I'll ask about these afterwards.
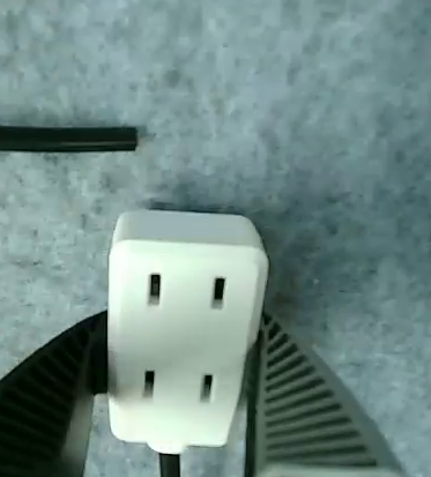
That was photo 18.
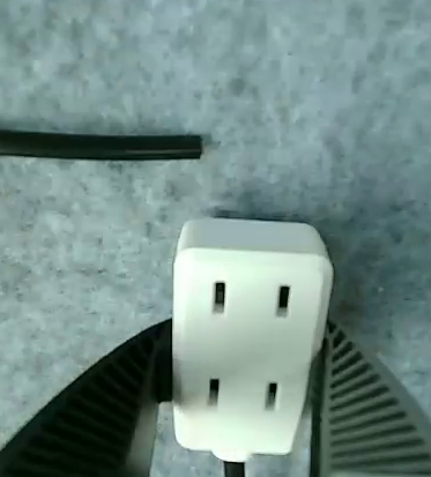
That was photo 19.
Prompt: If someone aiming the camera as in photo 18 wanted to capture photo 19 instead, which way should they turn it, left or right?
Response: left

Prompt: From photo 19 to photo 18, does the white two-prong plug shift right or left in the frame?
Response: left

